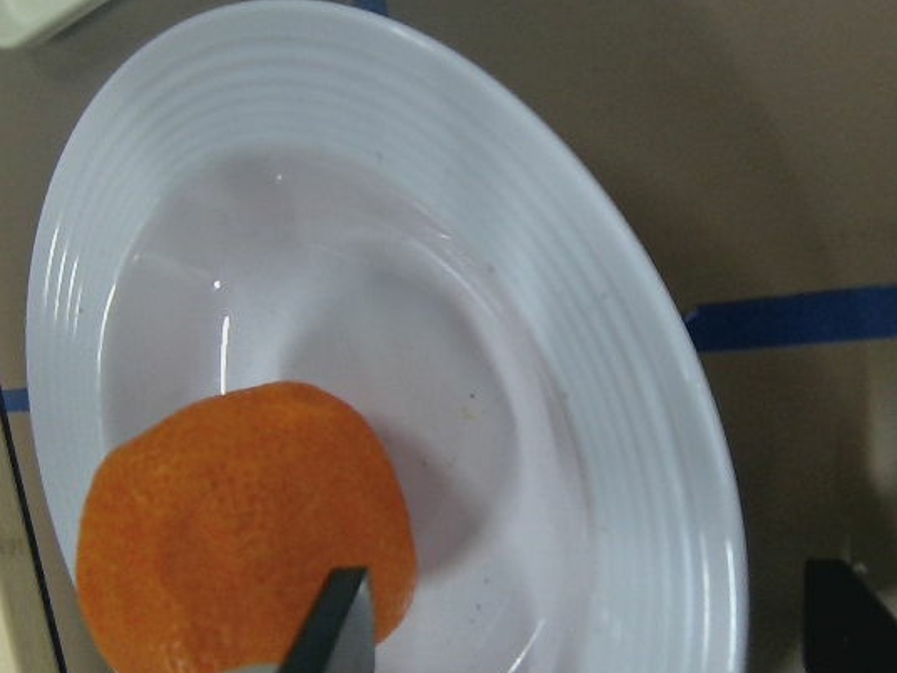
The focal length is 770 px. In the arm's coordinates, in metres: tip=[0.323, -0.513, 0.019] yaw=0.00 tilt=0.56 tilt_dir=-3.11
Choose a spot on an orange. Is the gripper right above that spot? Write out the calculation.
Orange: at (218, 523)
Where the gripper would land: (584, 592)
Error right in the image ≈ -0.060 m
Error up in the image ≈ 0.017 m
Image right, in the arm's axes = (cos(yaw), sin(yaw)) = (cos(0.00), sin(0.00)) = (1.000, 0.000)
Image up, in the arm's axes = (-sin(yaw), cos(yaw)) = (0.000, 1.000)
Move = error right × image right + error up × image up = -0.060 × (1.000, 0.000) + 0.017 × (0.000, 1.000) = (-0.060, 0.017) m
New position = tip + move = (0.323, -0.513) + (-0.060, 0.017) = (0.263, -0.496) m
Distance to move = √((-0.060)² + 0.017²) = 0.062 m
Lined up (within 0.02 m)? 0.062 ≥ 0.02, so no
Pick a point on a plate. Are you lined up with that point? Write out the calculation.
Plate: at (297, 193)
Where the gripper would land: (584, 592)
Error right in the image ≈ -0.075 m
Error up in the image ≈ 0.083 m
Image right, in the arm's axes = (cos(yaw), sin(yaw)) = (cos(0.00), sin(0.00)) = (1.000, 0.000)
Image up, in the arm's axes = (-sin(yaw), cos(yaw)) = (0.000, 1.000)
Move = error right × image right + error up × image up = -0.075 × (1.000, 0.000) + 0.083 × (0.000, 1.000) = (-0.075, 0.083) m
New position = tip + move = (0.323, -0.513) + (-0.075, 0.083) = (0.248, -0.430) m
Distance to move = √((-0.075)² + 0.083²) = 0.112 m
Lined up (within 0.02 m)? 0.112 ≥ 0.02, so no
